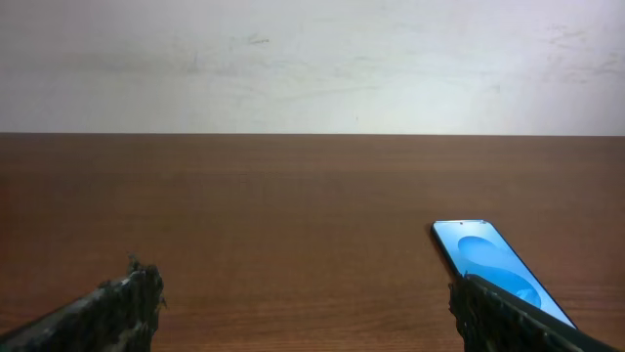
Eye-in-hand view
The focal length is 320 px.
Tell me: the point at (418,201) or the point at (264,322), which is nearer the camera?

Looks like the point at (264,322).

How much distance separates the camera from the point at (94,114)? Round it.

59 cm, roughly.

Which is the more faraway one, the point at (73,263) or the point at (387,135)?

It's the point at (387,135).

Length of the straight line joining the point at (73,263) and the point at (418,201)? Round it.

Estimated: 41 cm.

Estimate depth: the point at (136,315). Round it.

About 9 cm from the camera.

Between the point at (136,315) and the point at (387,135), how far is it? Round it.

Roughly 60 cm in a straight line.

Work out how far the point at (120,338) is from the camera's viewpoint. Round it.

Its depth is about 8 cm.

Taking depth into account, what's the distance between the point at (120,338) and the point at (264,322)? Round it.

It's about 21 cm.

